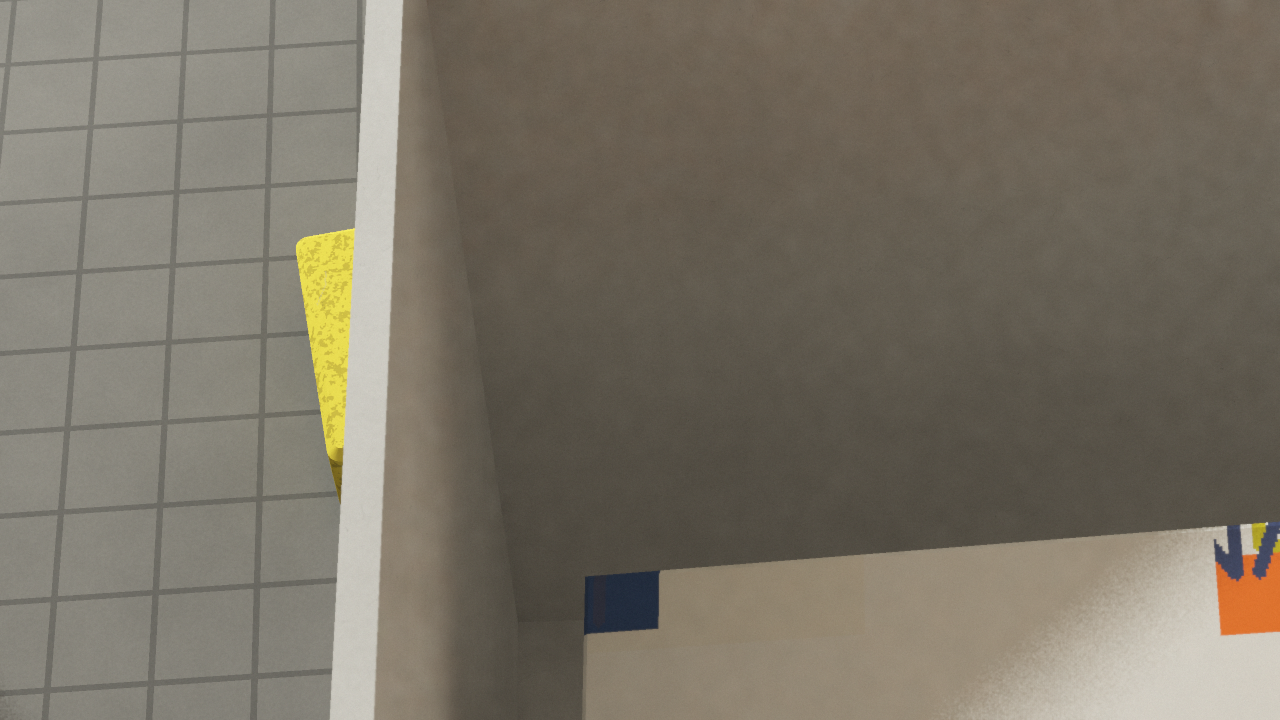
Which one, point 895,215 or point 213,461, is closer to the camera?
point 895,215

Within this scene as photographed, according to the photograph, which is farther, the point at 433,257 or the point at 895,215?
the point at 895,215

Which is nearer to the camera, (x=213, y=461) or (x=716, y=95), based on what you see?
(x=716, y=95)

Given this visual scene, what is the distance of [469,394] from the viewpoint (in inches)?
17.08

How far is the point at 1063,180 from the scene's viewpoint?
41.9 centimetres

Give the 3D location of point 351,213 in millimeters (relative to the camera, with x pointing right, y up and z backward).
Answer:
(-67, 34, -604)

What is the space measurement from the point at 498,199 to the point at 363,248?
0.10m

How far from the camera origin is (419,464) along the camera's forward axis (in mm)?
347

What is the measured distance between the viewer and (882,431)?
0.48 m

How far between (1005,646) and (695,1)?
0.343ft

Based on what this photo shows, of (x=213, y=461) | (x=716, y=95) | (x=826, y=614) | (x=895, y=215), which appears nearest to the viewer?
(x=826, y=614)

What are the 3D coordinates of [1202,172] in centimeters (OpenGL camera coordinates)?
(9.1, 3.0, -41.8)

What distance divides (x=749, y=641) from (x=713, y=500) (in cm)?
13.3

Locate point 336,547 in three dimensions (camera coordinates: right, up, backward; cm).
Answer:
(-6.5, -4.0, -55.4)

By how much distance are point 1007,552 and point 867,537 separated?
0.499ft

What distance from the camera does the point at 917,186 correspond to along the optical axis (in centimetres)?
42.0

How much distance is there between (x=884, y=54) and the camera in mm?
393

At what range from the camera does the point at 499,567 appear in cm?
49.0

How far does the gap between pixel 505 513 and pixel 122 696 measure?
0.10 meters

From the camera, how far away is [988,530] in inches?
20.14

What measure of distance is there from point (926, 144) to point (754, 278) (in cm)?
4.4

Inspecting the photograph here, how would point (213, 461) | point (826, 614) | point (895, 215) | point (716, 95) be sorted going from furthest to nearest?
1. point (213, 461)
2. point (895, 215)
3. point (716, 95)
4. point (826, 614)

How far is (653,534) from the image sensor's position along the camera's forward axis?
51.0 centimetres
